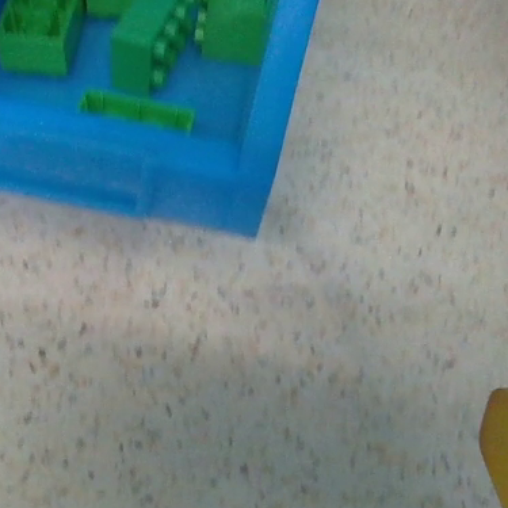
approach-axis distance from fingertips to the green legos at (x=146, y=14) ... 8 inches
in-plane offset from the gripper axis to the green legos at (x=146, y=14) ... 1 inch left / 2 inches up
gripper advance needed to reach the tray at (x=113, y=163) ... 4 inches
lateral correction for the tray at (x=113, y=163) ... Left
